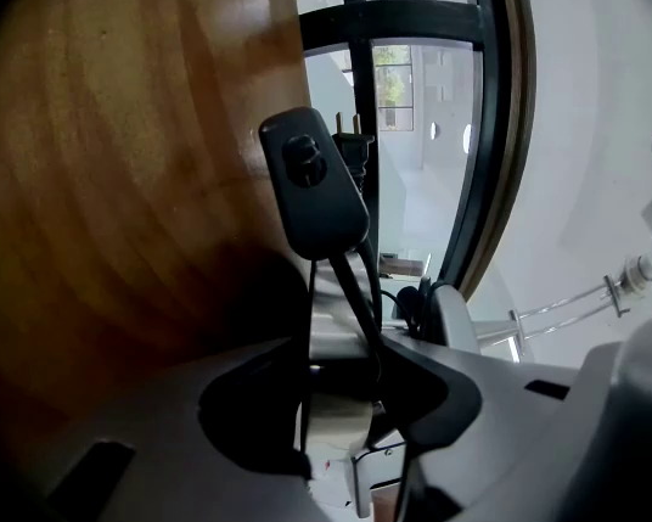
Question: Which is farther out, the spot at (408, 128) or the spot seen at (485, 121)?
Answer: spot at (408, 128)

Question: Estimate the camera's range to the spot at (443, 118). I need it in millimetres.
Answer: 3664

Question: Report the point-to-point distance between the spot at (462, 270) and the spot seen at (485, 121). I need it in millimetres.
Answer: 270

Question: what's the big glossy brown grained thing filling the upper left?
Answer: A wooden surface

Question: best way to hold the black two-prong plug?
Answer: By its body, not the prongs

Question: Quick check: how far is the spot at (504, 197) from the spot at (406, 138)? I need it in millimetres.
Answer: 6639

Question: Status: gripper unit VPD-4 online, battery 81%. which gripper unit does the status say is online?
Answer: The status says gripper unit VPD-4 is online.

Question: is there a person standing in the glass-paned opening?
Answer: No, nobody is visible there.

